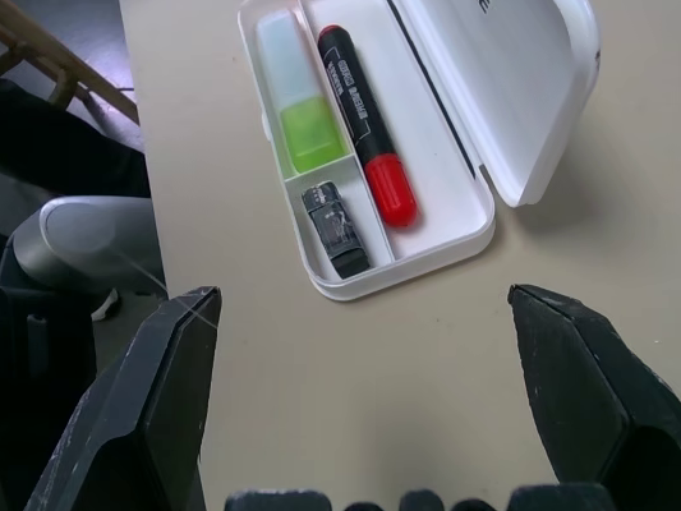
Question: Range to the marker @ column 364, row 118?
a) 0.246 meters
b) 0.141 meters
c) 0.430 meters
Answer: a

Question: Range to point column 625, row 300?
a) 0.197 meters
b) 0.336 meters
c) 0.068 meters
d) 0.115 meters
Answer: a

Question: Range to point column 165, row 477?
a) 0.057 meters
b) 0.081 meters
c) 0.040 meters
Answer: b

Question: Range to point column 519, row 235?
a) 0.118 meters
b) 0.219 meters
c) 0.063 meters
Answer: b

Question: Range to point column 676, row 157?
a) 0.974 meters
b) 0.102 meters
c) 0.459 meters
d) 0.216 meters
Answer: d

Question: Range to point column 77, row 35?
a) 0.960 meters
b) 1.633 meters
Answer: b

